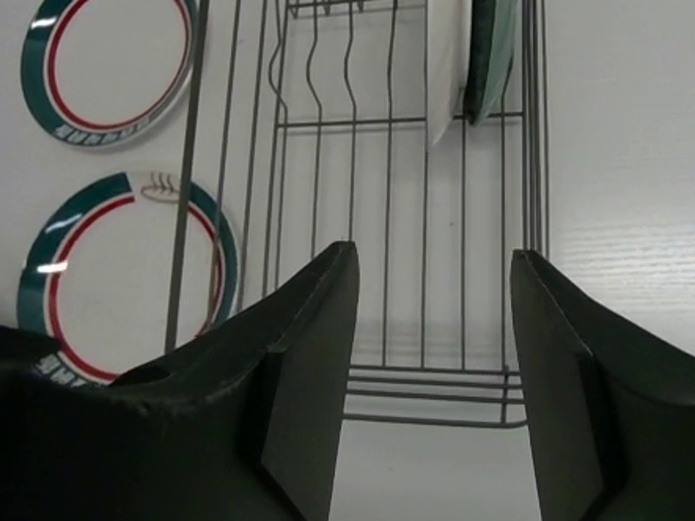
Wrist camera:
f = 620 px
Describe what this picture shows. A dark gripper is held over a wire dish rack on a pale surface, with plates beside it and in it.
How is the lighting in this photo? Rather dim, with some glare
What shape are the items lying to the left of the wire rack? Round and flat
Is the rack at (533, 24) left or right of the gripper, and by how much in centimeters? Tell me briefly. 8.2 cm to the right.
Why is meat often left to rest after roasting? Resting helps the meat keep more of its juices when it is cut.
Would the rack at (533, 24) remain out ahead of the end effector after it moves 20 cm forward? Answer yes or no. yes
